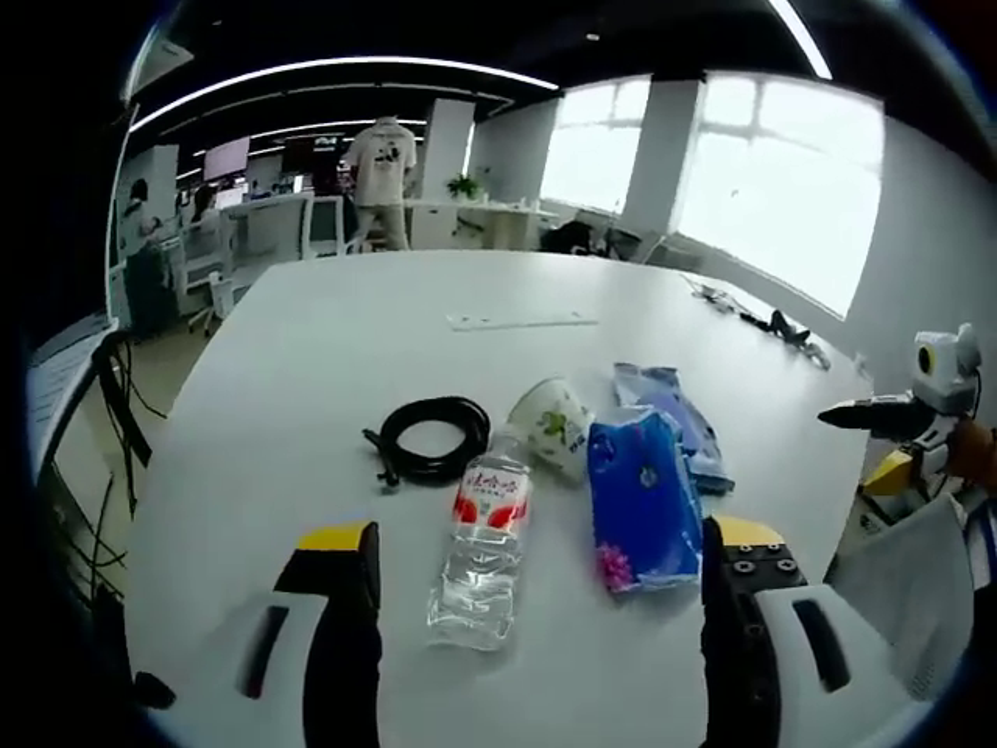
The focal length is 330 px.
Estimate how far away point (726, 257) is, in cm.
213.1
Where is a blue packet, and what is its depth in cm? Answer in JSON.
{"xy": [645, 499], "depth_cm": 23.0}
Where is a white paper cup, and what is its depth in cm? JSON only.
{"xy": [555, 421], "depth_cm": 27.6}
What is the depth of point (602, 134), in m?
2.969
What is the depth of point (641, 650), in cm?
16.0
